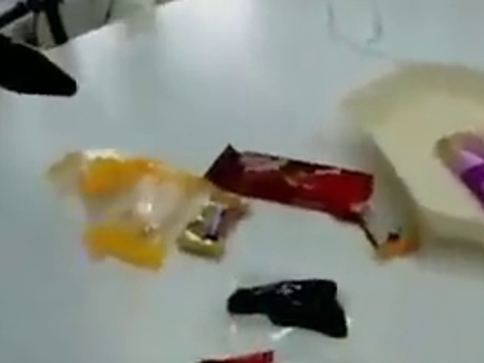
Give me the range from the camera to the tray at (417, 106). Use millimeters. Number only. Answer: 276
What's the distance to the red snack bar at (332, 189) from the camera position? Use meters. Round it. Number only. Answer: 0.21
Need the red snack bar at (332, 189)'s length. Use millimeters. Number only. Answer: 96
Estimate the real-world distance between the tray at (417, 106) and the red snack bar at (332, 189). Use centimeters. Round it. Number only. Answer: 13
